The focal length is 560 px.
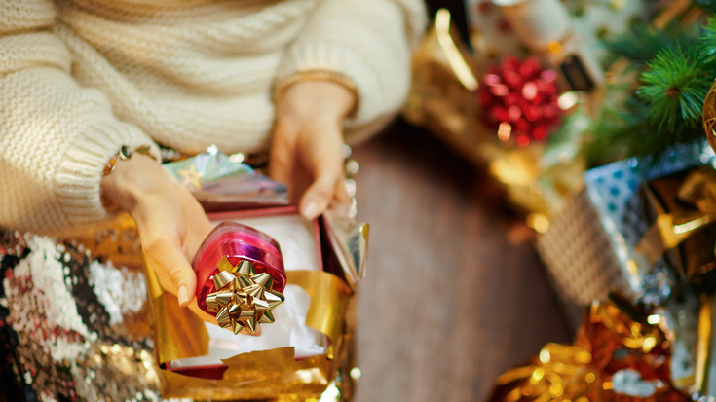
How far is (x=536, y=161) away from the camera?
1.13 m

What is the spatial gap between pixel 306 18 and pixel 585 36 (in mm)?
585

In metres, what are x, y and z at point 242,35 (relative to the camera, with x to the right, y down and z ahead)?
(-0.14, -0.19, 0.66)

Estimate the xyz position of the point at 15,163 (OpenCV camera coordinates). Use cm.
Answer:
(-33, -4, 55)

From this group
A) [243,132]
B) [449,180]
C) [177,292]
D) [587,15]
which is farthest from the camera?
[449,180]

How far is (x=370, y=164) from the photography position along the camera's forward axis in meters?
1.28

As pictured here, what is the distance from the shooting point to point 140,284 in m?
0.59

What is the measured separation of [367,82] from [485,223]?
62cm

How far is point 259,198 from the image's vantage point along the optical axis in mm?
585

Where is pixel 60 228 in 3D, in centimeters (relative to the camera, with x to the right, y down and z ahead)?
(-31, 3, 60)

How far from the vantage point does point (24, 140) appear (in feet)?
1.78

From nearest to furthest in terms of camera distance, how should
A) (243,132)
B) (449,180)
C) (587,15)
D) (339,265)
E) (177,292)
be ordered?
(177,292) → (339,265) → (243,132) → (587,15) → (449,180)

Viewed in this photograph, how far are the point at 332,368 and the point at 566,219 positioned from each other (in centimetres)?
63

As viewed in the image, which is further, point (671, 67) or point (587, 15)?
point (587, 15)

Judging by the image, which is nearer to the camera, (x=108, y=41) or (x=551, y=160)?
(x=108, y=41)

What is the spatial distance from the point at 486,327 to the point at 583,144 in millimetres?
398

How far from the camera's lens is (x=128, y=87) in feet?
2.09

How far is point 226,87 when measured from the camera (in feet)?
2.26

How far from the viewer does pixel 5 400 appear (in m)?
0.59

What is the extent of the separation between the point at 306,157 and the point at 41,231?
11.6 inches

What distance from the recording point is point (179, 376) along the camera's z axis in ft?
1.65

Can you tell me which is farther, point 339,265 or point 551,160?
point 551,160

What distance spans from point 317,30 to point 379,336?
2.00ft
